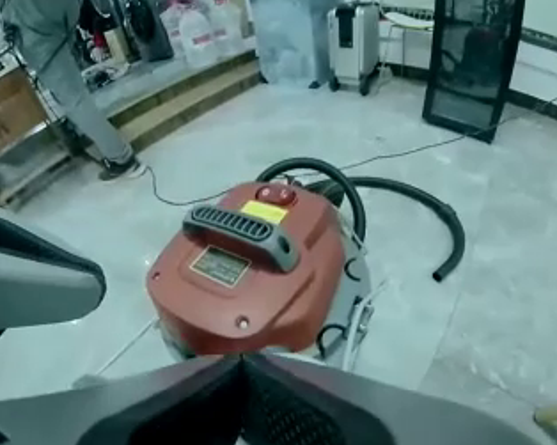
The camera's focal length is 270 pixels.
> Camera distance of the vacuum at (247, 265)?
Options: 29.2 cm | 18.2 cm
29.2 cm
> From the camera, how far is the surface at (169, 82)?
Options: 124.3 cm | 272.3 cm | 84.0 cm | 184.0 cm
184.0 cm
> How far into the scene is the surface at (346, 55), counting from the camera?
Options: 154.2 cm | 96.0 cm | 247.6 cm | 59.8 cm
154.2 cm
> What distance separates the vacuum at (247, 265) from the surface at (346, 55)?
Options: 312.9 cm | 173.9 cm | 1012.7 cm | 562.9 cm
173.9 cm
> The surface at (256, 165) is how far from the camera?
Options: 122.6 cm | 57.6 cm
122.6 cm
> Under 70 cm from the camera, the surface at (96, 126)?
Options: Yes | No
No
